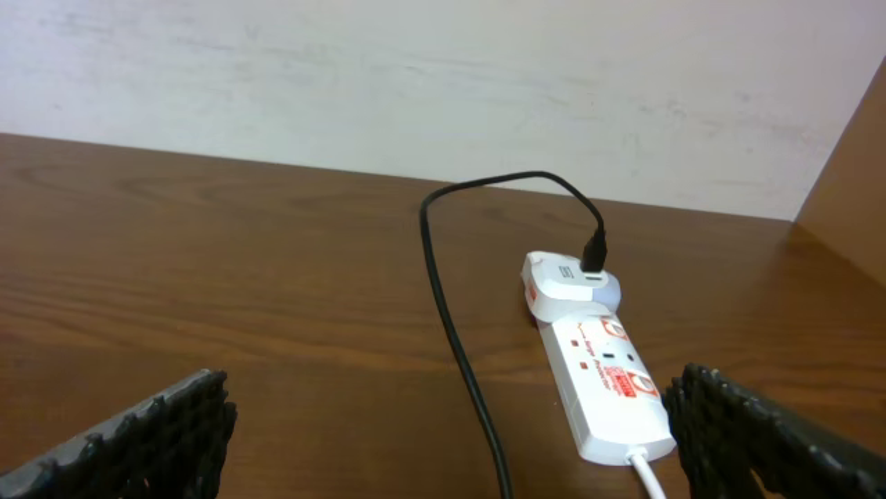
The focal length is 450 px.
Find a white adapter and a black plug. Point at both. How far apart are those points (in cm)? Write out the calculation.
White adapter: pixel (616, 415), depth ≈ 28.4 cm
Black plug: pixel (595, 268), depth ≈ 37.0 cm
Difference in the image plane ≈ 9.1 cm
Depth difference = 37.0 - 28.4 = 8.6 cm
Distance = √(difference in the image plane² + depth difference²) = √(9.1² + 8.6²) = 12.5 cm
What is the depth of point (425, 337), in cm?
34.9
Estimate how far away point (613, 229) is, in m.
0.55
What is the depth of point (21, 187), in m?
0.49
